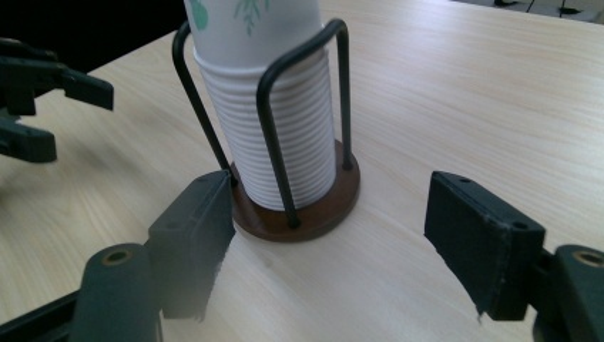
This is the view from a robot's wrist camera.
[request] Give me the range from the camera to the spot at (325, 272).
[reply] Approximately 0.198 meters.
[request] Is distance camera to the spot at (43, 143) smaller than 0.3 meters?
[reply] Yes.
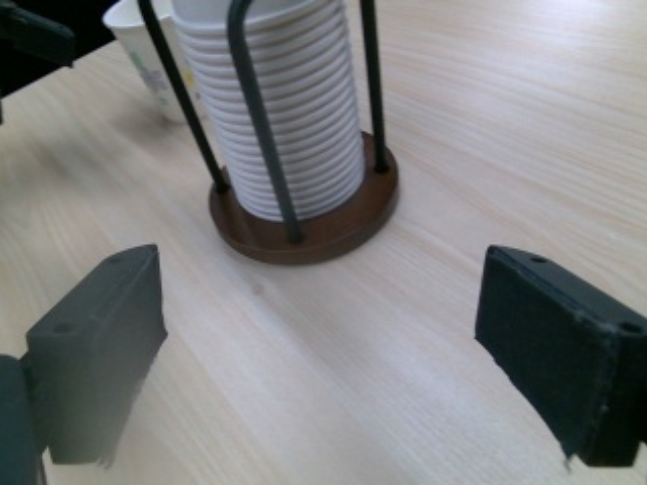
[request] Give me the range from the camera to the spot at (39, 407).
[reply] Approximately 0.063 meters.
[request] Is distance camera to the spot at (409, 289) smaller than 0.5 meters?
[reply] Yes.
